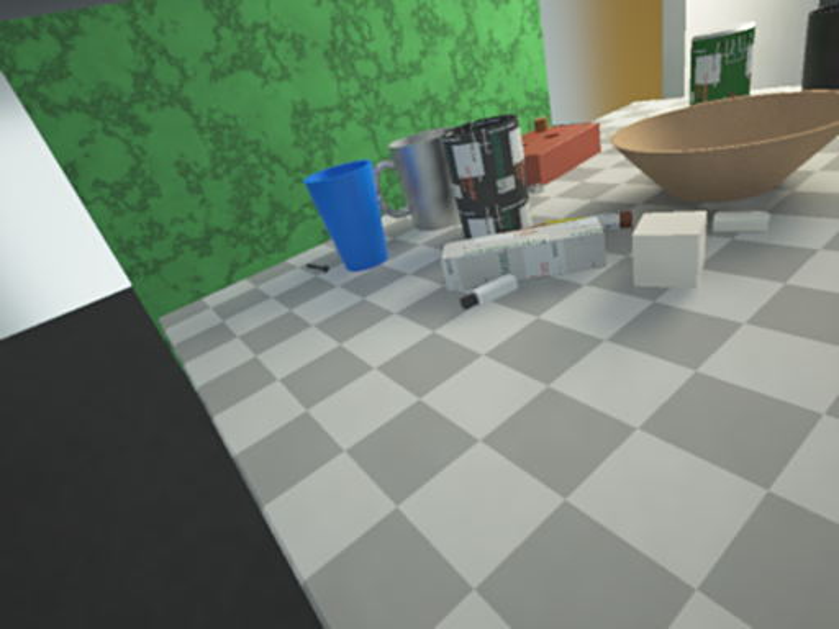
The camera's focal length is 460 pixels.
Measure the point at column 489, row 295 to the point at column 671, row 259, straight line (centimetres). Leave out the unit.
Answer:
12.4
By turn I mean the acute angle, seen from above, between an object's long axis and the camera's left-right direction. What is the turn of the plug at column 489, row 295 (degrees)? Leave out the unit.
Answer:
26
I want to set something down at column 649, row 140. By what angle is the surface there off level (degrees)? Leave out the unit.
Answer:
50
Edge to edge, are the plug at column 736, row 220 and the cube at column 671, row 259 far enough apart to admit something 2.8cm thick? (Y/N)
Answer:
Y
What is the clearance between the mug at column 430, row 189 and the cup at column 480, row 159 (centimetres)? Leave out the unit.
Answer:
2.1
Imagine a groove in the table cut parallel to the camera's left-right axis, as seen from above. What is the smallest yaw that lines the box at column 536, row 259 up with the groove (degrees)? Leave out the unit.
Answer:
9
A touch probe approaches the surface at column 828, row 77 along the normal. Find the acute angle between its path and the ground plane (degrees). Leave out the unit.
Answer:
2
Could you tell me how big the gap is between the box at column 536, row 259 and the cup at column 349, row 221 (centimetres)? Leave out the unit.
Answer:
9.4
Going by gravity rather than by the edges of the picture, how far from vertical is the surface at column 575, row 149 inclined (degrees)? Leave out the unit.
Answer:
0
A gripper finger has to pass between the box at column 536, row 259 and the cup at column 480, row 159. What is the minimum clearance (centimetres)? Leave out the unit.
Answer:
5.6
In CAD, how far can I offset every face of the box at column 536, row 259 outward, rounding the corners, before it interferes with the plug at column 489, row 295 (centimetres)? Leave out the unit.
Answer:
0.7
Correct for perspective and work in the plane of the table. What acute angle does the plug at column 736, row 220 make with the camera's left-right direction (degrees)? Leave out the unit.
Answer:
35
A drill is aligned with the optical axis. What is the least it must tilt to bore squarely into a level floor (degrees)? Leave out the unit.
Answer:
62
